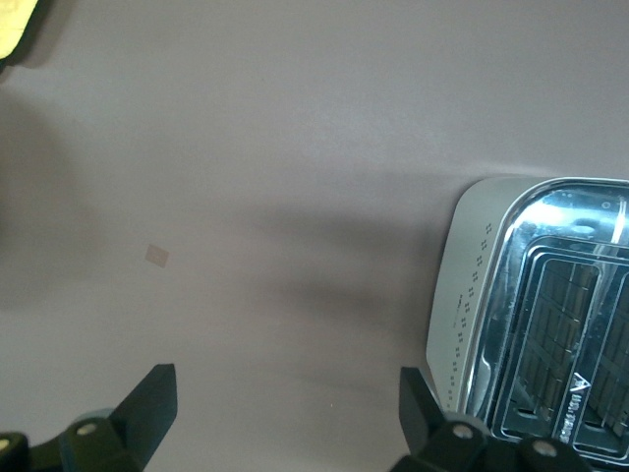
Estimate the straight-line distance from the gripper tips to the toaster at (518, 338). (Unit: inches) 7.5
